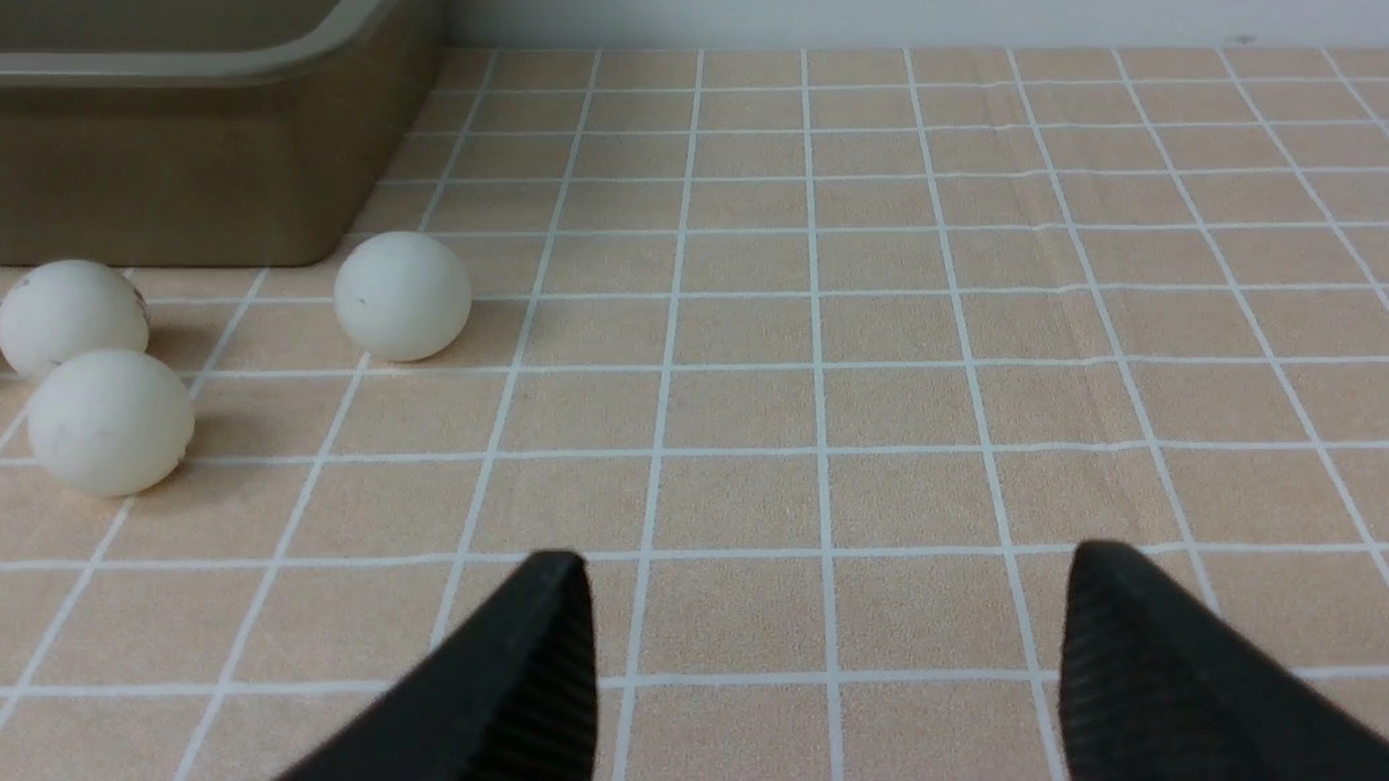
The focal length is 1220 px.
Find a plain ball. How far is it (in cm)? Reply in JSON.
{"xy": [108, 408], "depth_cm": 32.0}
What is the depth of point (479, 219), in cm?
45.6
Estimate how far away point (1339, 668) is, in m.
0.29
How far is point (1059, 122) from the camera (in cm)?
51.9
